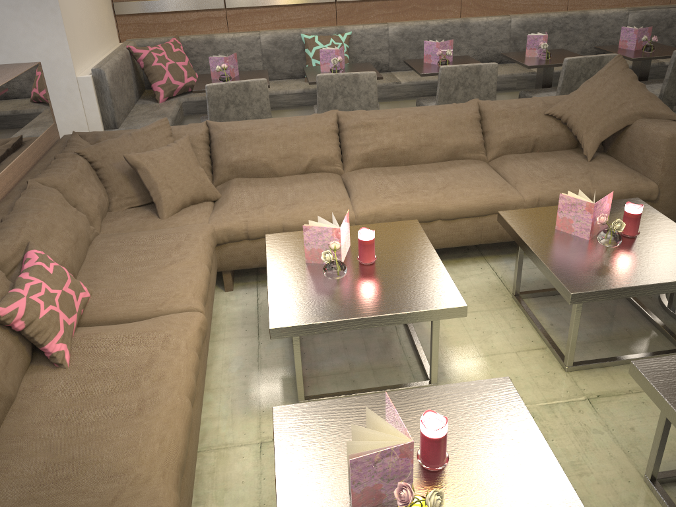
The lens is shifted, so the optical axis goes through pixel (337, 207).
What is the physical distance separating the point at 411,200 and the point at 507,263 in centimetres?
63

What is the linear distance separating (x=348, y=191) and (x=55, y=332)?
157cm

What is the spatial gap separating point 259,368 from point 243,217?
71 cm

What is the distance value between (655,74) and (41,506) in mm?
5166

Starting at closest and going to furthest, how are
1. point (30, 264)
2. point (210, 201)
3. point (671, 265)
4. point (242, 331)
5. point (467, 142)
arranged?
1. point (30, 264)
2. point (671, 265)
3. point (242, 331)
4. point (210, 201)
5. point (467, 142)

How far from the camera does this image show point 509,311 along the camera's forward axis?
8.47 feet

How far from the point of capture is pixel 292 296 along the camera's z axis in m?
2.03

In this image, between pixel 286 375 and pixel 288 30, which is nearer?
pixel 286 375

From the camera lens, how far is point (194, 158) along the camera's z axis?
284 cm

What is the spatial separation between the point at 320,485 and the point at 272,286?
0.86 metres

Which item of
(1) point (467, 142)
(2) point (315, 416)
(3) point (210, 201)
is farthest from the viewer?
(1) point (467, 142)

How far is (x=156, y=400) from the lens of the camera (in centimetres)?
162

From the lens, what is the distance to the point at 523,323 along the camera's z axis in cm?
250

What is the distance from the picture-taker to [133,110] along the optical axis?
417cm

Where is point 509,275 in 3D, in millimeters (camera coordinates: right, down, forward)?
(838, 332, 2845)

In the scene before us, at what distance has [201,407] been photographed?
185 centimetres

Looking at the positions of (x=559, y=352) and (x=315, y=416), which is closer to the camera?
(x=315, y=416)

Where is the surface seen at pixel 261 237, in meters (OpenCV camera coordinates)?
(-0.35, 0.14, 2.68)

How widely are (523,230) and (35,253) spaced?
1.83m

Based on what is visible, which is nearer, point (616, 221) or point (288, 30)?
point (616, 221)

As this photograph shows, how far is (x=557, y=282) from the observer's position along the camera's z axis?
6.76 ft

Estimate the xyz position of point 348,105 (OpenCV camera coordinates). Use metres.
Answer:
(0.06, -0.65, 3.71)

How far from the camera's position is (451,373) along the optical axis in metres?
2.24
